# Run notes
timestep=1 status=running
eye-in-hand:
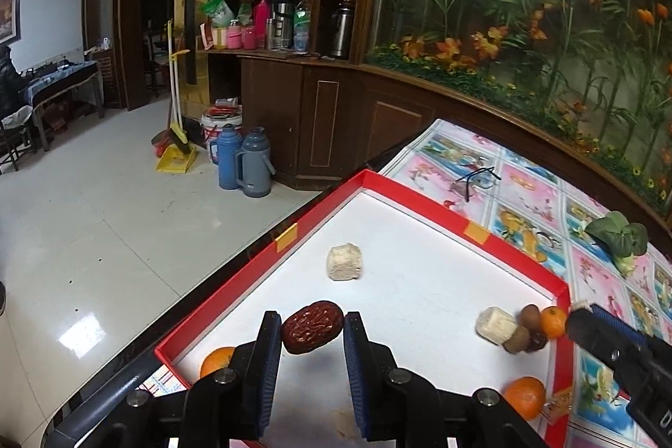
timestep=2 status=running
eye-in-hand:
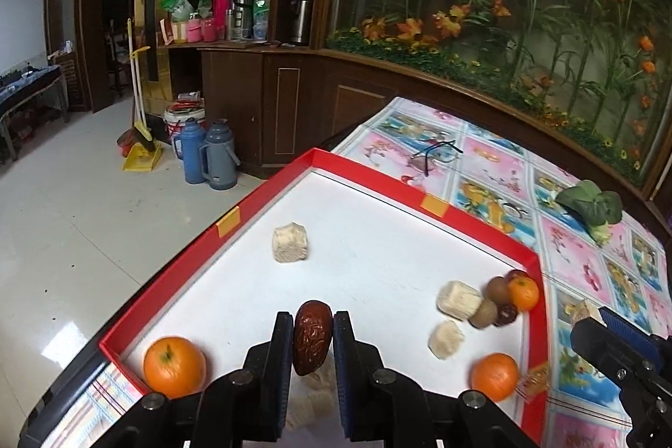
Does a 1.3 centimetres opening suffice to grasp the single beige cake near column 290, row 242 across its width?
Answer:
no
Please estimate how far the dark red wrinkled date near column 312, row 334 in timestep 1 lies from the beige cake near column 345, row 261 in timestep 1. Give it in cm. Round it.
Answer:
10
